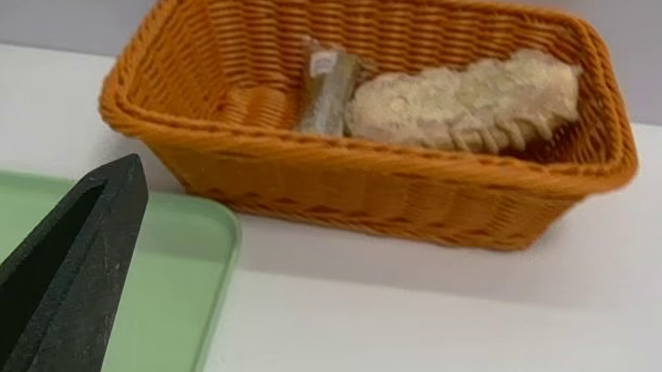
Let me know the depth of the orange basket at (371, 181). 40 cm
Let me know the depth of the spot at pixel (408, 106). 46 cm
Let me know the depth of the spot at pixel (195, 316). 39 cm
